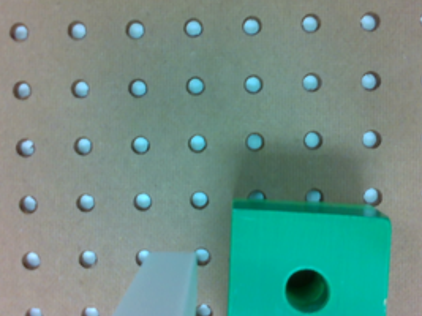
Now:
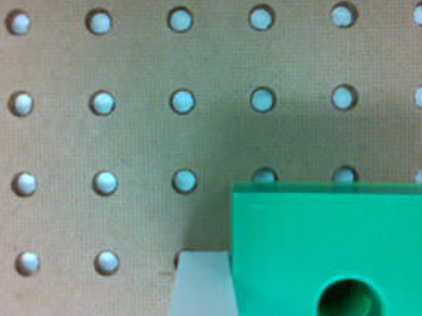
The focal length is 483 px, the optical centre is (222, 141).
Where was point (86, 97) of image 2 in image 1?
[129, 141]
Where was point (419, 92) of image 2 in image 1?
[366, 136]
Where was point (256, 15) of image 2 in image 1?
[250, 81]
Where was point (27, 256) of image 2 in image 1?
[87, 253]
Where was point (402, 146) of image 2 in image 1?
[353, 174]
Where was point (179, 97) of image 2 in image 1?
[195, 139]
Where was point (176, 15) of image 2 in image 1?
[192, 82]
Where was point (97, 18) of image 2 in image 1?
[136, 84]
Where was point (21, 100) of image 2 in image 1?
[83, 143]
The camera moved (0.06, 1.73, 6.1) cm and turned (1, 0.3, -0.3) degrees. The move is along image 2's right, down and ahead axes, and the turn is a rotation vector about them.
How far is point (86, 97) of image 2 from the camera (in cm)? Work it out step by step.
Same point in image 1: (129, 141)
Lens distortion: small
Without the rotation = (129, 141) rotated by (-1, -0.3, 0.3) degrees = (126, 149)
Disparity in y = 149 - 97 = 52 px
Pixels from centre = 149 - 141 = 8 px
Depth = (focal length · move down - pixels from centre · move ahead) / disparity = (483 · 1.73 - 8 · 6.1) / 52 = (835.59 - 48.8) / 52 = 786.79 / 52 = 15.1 cm
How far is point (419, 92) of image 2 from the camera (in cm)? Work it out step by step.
Same point in image 1: (366, 136)
Lens distortion: small
Without the rotation = (366, 136) rotated by (-1, -0.3, 0.3) degrees = (363, 145)
Disparity in x = 363 - 419 = -56 px
Pixels from centre = 363 - 222 = 141 px
Depth = (focal length · move right - pixels from centre · move ahead) / disparity = (483 · 0.06 - 141 · 6.1) / (-56) = (28.98 - 860.1) / (-56) = -831.12 / (-56) = 14.8 cm
